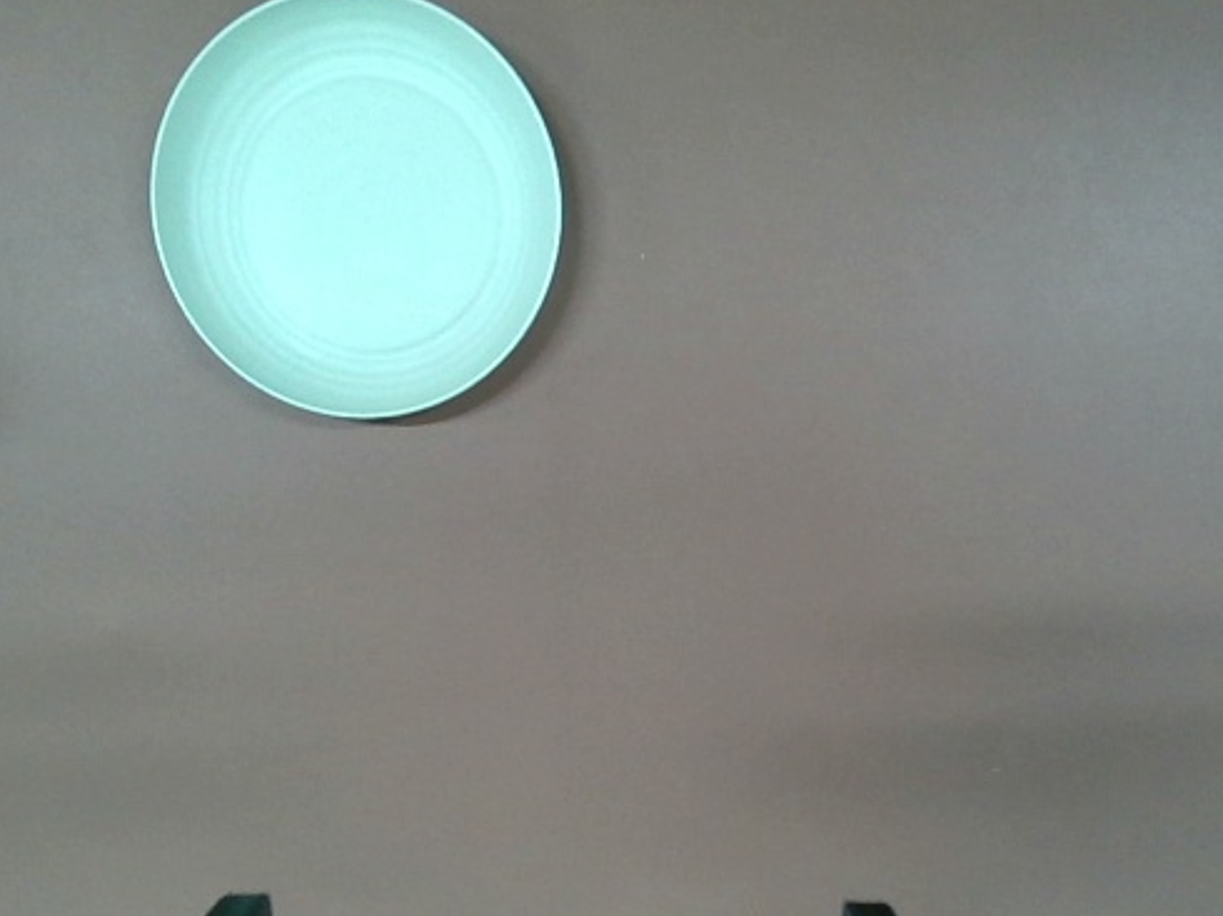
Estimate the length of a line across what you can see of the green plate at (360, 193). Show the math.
Physical span ≈ 22.7 cm
Edges: (151, 202), (560, 202)
Apparent span = 560 - 151 = 409 px
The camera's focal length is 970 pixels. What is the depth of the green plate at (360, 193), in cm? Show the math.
Depth = focal length · physical span / apparent span = 970 · 22.7 / 409 = 53.8 cm
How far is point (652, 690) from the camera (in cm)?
60.1
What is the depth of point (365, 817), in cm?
61.9
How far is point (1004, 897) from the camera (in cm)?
62.1
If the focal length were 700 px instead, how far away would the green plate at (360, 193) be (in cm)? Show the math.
Depth = focal length · physical span / apparent span = 700 · 22.7 / 409 = 38.9 cm
